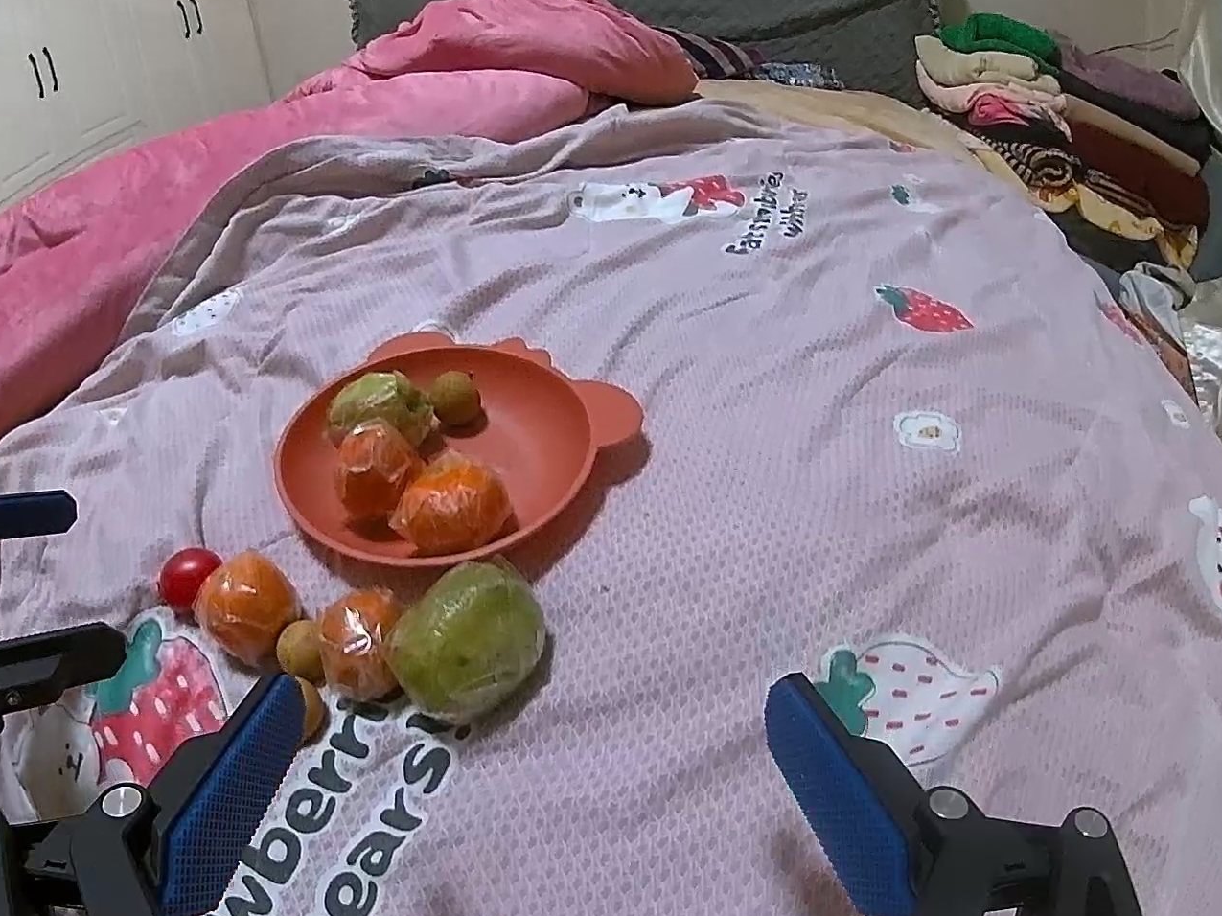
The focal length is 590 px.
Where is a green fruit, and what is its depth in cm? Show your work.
Pixel: (469, 645)
Opposite edges: (412, 700), (528, 584)
Size in pixels = √((528 - 412)² + (700 - 584)²) = 164 px
Physical size ≈ 5.2 cm
Distance = focal length × physical size / size in pixels = 590 × 5.2 / 164 = 18.7 cm
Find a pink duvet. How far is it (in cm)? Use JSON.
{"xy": [521, 65], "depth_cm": 72.8}
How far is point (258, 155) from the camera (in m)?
0.45
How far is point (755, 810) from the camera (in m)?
0.14
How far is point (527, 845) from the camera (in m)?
0.15
